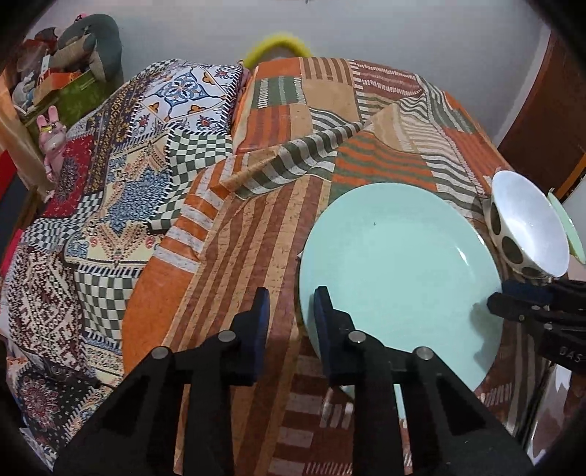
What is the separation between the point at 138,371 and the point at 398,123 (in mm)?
446

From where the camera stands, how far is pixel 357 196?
0.544ft

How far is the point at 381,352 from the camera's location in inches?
2.64

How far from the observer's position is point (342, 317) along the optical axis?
0.09m

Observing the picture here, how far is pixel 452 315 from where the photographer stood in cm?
13.4

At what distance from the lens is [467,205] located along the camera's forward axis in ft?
0.65

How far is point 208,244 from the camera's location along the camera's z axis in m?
0.20

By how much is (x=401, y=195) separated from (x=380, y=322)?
0.353ft

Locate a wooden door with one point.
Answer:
(542,128)

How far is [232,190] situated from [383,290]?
17.0cm

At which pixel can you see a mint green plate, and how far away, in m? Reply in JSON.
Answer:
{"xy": [399, 271], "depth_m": 0.152}

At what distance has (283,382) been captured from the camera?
112 millimetres

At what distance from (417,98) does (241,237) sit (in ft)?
1.69

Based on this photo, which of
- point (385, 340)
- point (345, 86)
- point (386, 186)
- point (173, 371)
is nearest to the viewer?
point (173, 371)

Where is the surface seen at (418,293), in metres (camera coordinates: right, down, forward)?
(0.092, 0.042, 0.144)

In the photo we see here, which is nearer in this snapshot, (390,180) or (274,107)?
(390,180)

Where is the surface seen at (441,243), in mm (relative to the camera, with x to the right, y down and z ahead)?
(129, 6, 166)

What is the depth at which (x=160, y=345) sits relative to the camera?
154 mm
